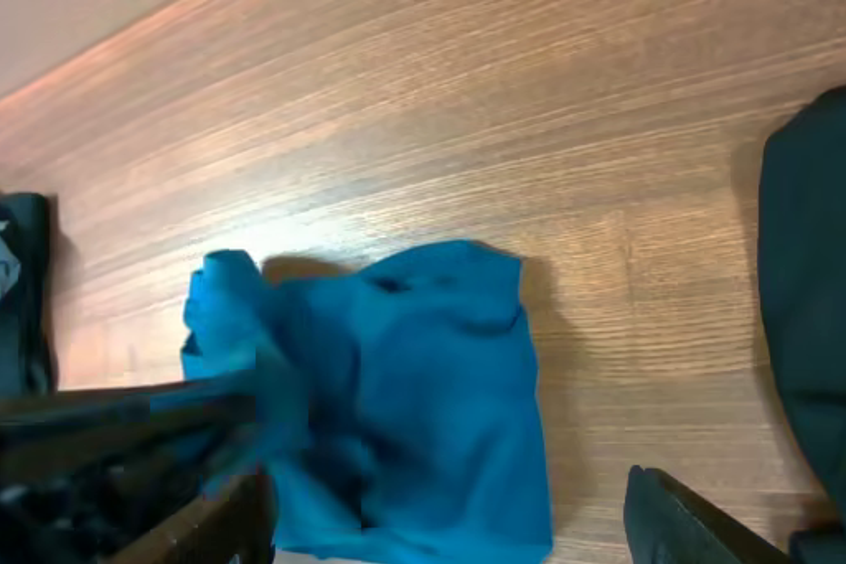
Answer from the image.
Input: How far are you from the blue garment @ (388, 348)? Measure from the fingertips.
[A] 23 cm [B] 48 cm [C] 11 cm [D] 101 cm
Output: A
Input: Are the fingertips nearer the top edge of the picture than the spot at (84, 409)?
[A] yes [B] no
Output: B
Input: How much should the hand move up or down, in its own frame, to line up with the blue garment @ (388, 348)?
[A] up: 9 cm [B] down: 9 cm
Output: B
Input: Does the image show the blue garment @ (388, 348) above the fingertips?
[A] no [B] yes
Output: B
